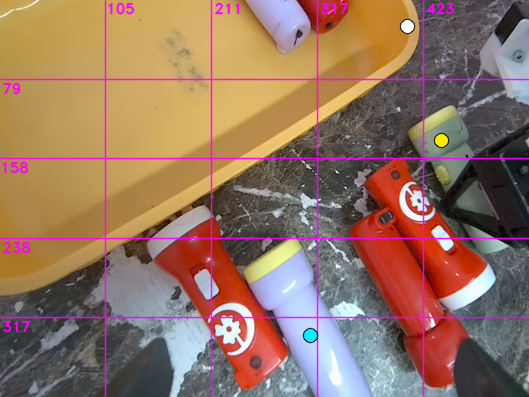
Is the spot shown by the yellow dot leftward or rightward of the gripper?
It's right for the spot shown by the yellow dot.
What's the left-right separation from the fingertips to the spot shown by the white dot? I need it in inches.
From here, 3.0 in to the right.
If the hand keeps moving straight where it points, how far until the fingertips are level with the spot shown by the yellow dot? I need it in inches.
8.0 in from the fingertips.
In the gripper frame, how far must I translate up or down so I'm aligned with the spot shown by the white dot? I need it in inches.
Target offset 2.4 in up.
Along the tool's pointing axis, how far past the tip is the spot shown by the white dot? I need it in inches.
Looks like 8.9 in.
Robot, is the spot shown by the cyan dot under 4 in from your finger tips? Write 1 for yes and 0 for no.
0
